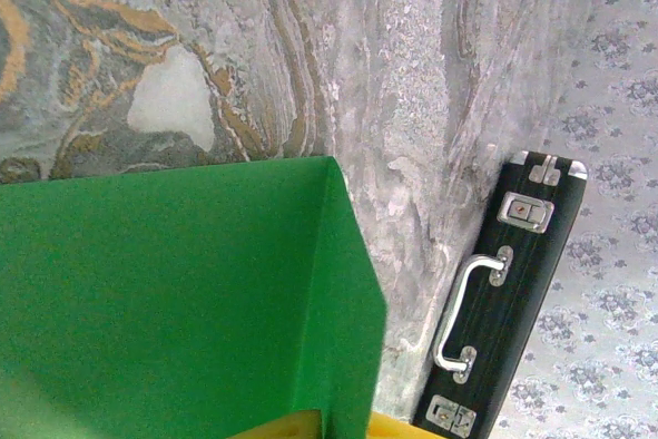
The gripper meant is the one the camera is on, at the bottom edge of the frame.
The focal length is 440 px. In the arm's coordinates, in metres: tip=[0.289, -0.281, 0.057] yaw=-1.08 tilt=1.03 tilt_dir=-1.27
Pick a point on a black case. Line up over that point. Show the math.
Black case: at (459, 406)
Spot straight below the gripper: (197, 360)
Error right in the image ~ 0.235 m
Error up in the image ~ -0.254 m
Image right, in the arm's axes = (cos(yaw), sin(yaw)) = (cos(-1.08), sin(-1.08)) = (0.471, -0.882)
Image up, in the arm's axes = (-sin(yaw), cos(yaw)) = (0.882, 0.471)
Move = error right * image right + error up * image up = 0.235 * (0.471, -0.882) + (-0.254) * (0.882, 0.471) = (-0.113, -0.327) m
Goal = tip + move = (0.289, -0.281) + (-0.113, -0.327) = (0.176, -0.608) m
Distance to move = sqrt((-0.113)**2 + (-0.327)**2) = 0.346 m
Lined up before moving (within 0.02 m)? 0.346 >= 0.02, so no
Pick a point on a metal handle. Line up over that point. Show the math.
Metal handle: at (499, 264)
Spot straight below the gripper: (197, 360)
Error right in the image ~ 0.287 m
Error up in the image ~ -0.127 m (measured parallel to the ground, though from here the point appears above the landing spot)
Image right, in the arm's axes = (cos(yaw), sin(yaw)) = (cos(-1.08), sin(-1.08)) = (0.471, -0.882)
Image up, in the arm's axes = (-sin(yaw), cos(yaw)) = (0.882, 0.471)
Move = error right * image right + error up * image up = 0.287 * (0.471, -0.882) + (-0.127) * (0.882, 0.471) = (0.023, -0.313) m
Goal = tip + move = (0.289, -0.281) + (0.023, -0.313) = (0.312, -0.594) m
Distance to move = sqrt(0.023**2 + (-0.313)**2) = 0.314 m
Lined up before moving (within 0.02 m)? 0.314 >= 0.02, so no
